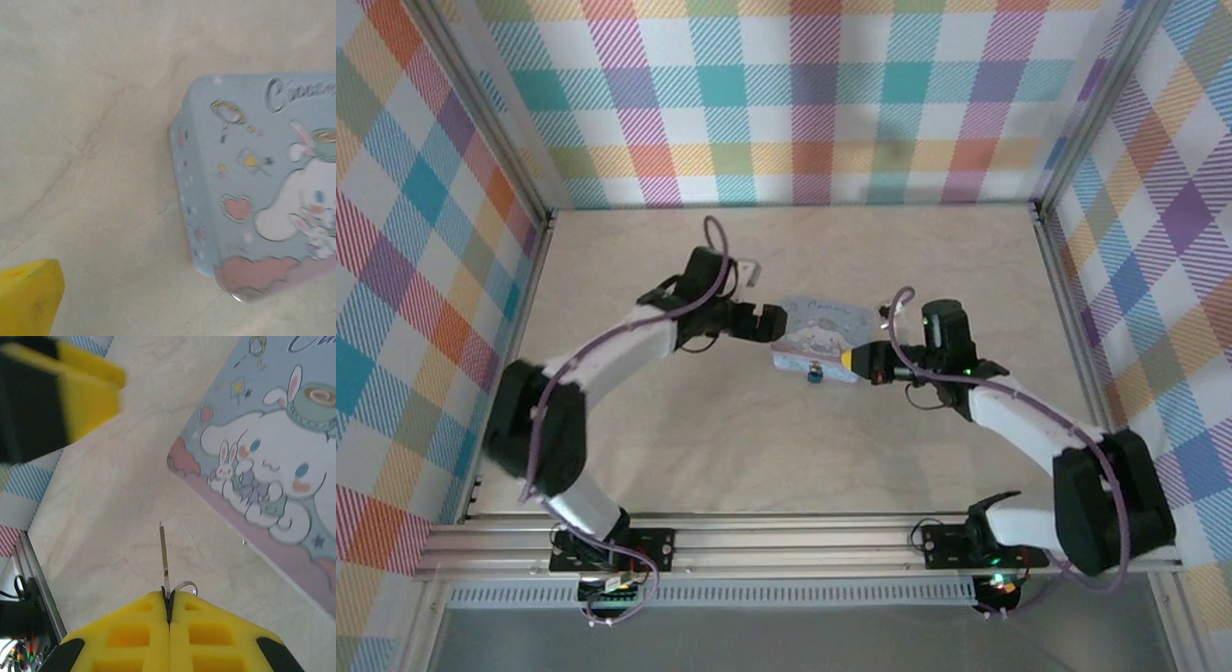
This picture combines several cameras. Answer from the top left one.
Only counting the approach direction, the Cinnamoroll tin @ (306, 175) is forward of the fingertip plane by 0.082 metres.
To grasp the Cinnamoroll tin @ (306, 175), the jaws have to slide right.
